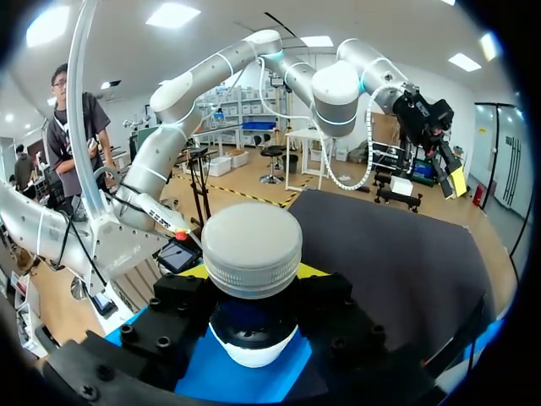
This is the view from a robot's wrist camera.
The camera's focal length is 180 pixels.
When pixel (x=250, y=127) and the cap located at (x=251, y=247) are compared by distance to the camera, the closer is the cap located at (x=251, y=247).
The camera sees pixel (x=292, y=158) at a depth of 2.77m.
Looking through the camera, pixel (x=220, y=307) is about 0.08m away.
